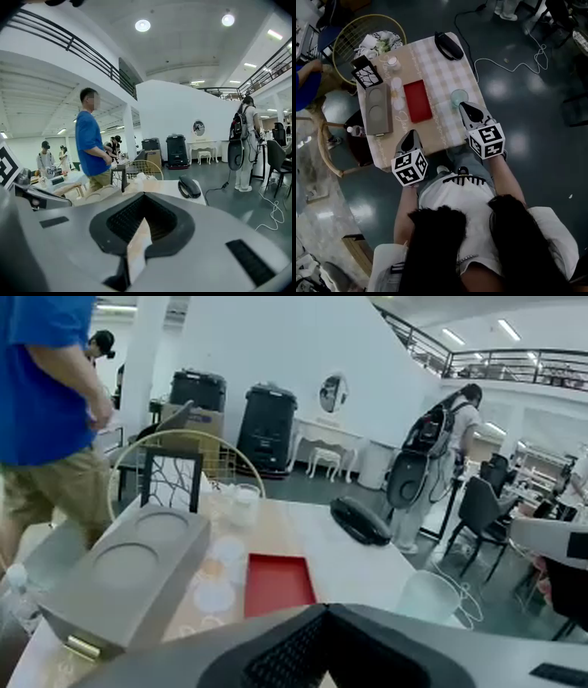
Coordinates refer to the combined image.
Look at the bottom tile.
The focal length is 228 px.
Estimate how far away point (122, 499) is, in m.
1.434
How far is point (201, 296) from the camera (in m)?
2.054
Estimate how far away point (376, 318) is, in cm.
292.3
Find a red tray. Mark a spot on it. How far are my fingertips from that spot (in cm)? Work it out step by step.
Where the fingertips would meet: pixel (339, 599), depth ≈ 11.0 cm
Red tray: pixel (281, 586), depth ≈ 34.3 cm
Forward = object depth − fingertip depth = 34.3 − 11.0 = 23.3 cm
Right of the fingertips ≈ -7.5 cm
Down from the fingertips ≈ 9.1 cm
Distance = √(forward² + right² + down²) = √(23.3² + (-7.5)² + 9.1²) = 26.1 cm
